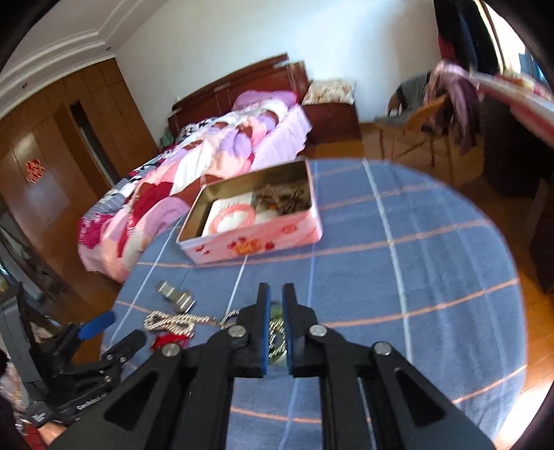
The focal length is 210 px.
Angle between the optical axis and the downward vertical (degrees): 54
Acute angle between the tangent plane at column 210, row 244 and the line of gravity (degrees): 2
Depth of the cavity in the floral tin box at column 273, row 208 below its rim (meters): 0.042
